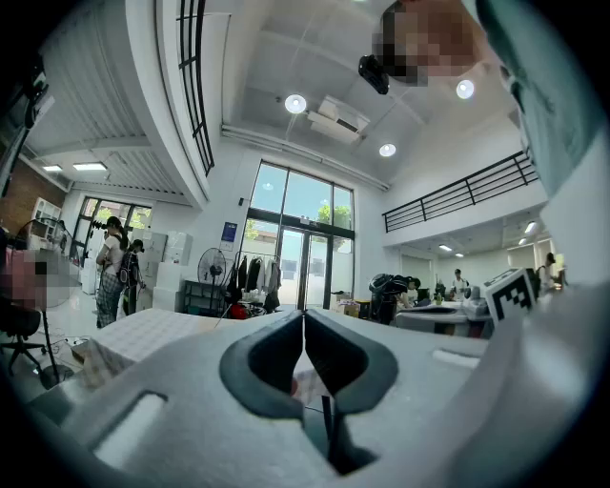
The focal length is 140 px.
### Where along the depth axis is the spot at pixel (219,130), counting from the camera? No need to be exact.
3.00m or so.

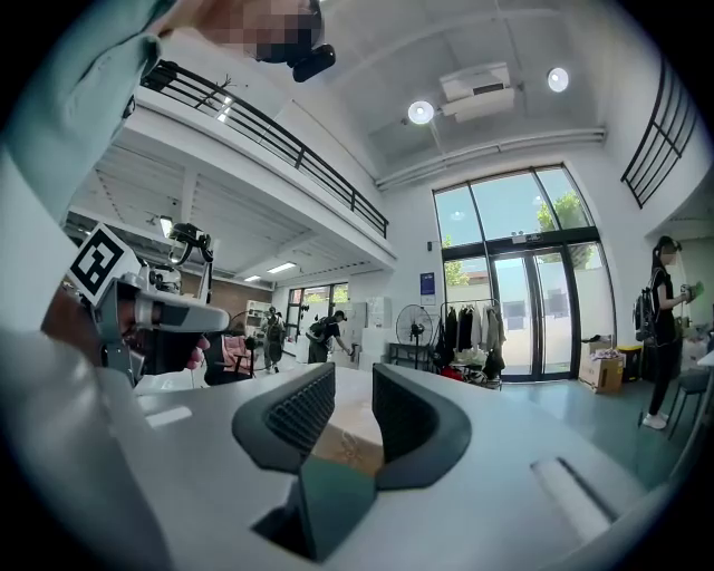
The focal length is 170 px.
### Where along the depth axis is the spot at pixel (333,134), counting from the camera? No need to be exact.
2.91m or so.

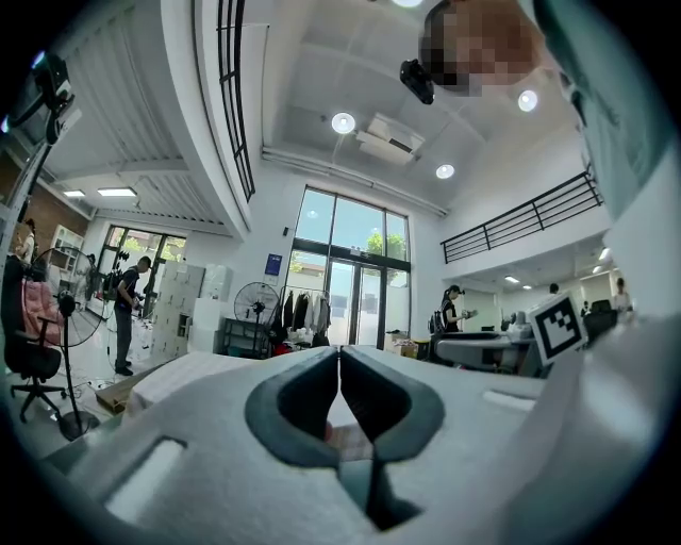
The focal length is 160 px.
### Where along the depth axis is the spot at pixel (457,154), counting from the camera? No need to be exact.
3.59m or so.

